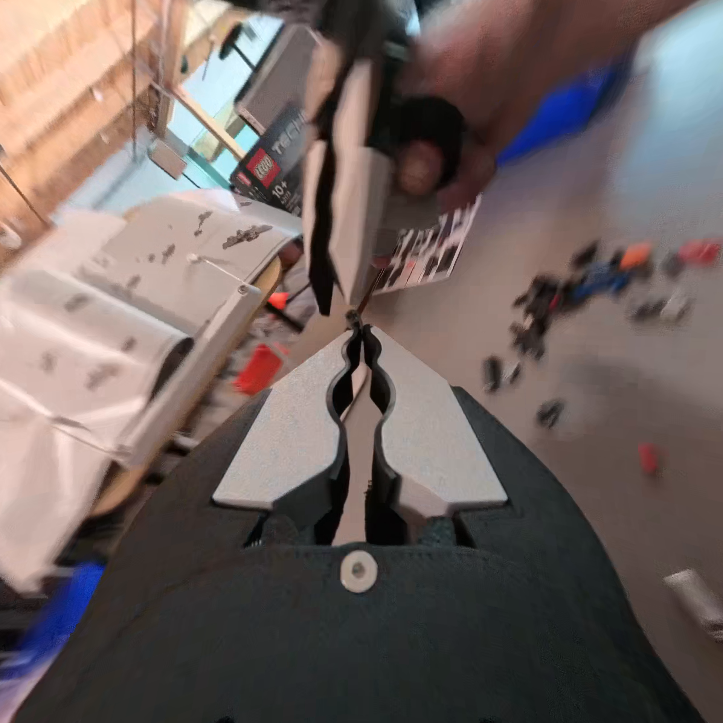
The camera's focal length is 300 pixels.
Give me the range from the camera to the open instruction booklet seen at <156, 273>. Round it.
14 in
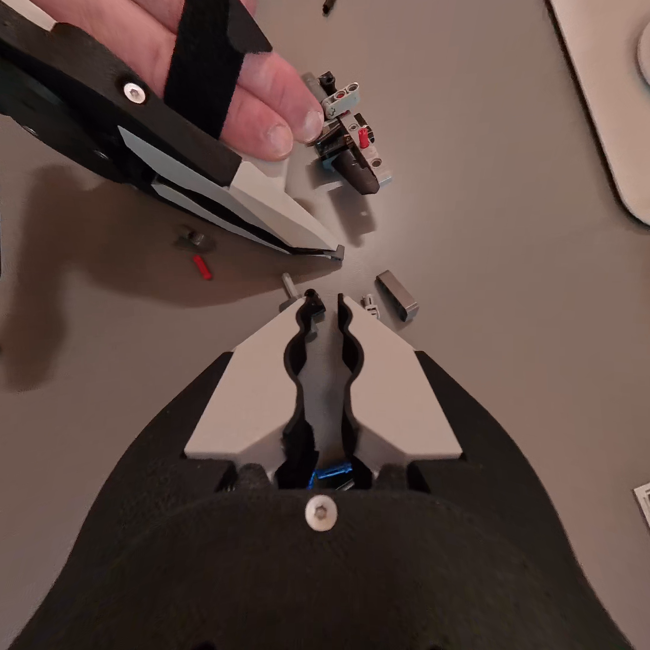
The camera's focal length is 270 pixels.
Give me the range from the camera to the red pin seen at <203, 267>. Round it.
6 in
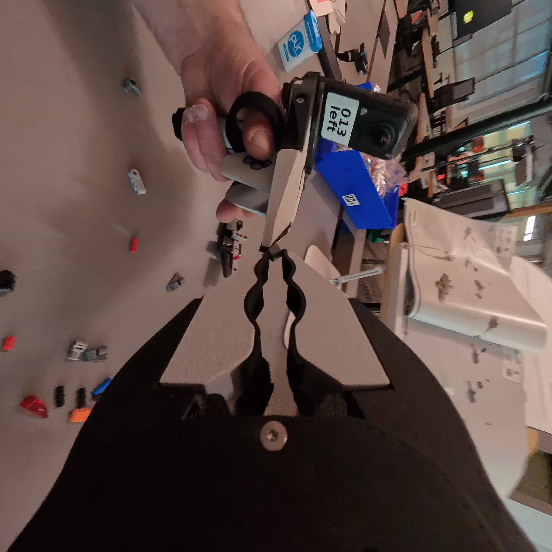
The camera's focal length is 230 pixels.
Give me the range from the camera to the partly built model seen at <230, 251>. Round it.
12 in
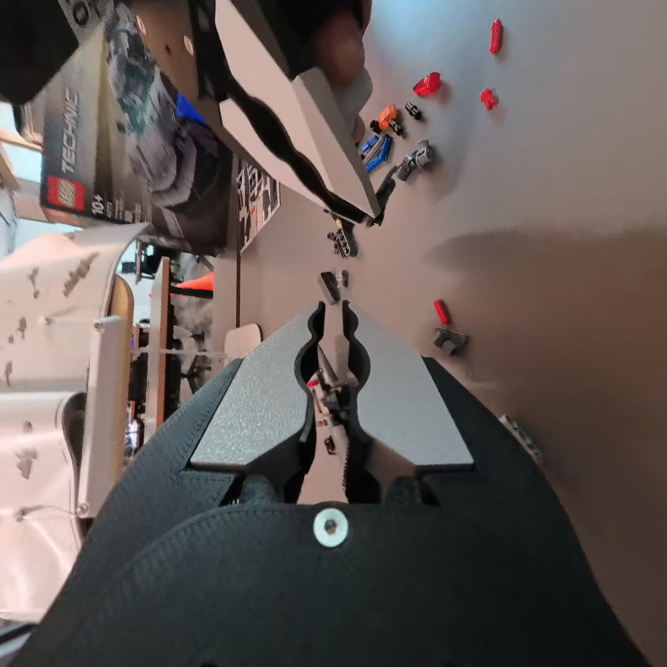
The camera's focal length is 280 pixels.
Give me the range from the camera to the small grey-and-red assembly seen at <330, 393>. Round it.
9 in
